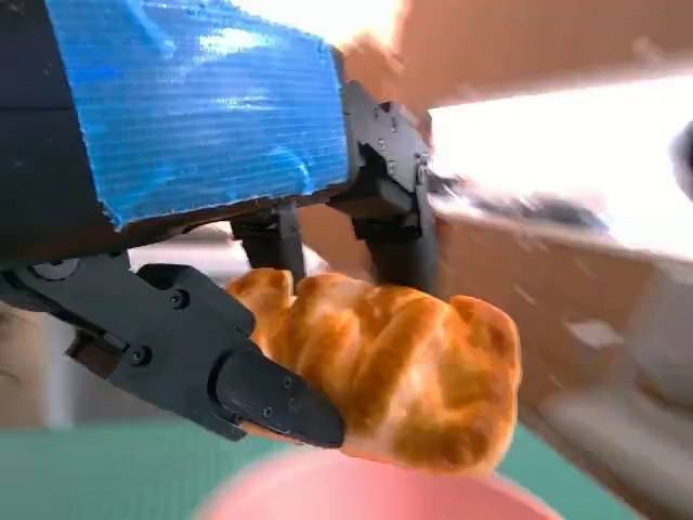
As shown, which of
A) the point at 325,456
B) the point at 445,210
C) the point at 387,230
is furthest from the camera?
the point at 445,210

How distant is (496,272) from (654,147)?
0.860m

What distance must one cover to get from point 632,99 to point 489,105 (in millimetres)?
880

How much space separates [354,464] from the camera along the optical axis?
25.8 centimetres

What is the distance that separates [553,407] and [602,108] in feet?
5.000

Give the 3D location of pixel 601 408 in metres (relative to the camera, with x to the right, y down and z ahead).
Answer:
(0.710, 0.405, 1.165)

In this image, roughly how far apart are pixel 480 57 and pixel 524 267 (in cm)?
137.1

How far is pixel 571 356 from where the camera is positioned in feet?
5.904

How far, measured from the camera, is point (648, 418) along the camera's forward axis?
114.4cm

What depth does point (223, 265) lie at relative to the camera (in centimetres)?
91.4

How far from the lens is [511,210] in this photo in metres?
2.455

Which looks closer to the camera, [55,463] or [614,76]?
[55,463]

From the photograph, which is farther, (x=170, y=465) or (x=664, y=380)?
(x=664, y=380)

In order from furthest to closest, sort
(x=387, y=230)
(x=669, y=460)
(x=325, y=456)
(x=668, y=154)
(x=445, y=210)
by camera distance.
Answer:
(x=445, y=210)
(x=668, y=154)
(x=669, y=460)
(x=325, y=456)
(x=387, y=230)

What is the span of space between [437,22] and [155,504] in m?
3.253

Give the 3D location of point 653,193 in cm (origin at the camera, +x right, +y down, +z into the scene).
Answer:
(129.8, -29.2, 176.9)

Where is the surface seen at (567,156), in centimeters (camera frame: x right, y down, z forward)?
(113.1, -53.9, 214.2)

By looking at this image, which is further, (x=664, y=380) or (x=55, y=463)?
(x=664, y=380)

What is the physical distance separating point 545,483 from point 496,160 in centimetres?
244.1

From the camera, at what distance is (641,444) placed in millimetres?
1012

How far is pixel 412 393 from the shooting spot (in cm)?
12.7

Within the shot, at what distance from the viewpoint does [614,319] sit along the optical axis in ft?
5.386

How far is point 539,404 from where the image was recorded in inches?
75.82
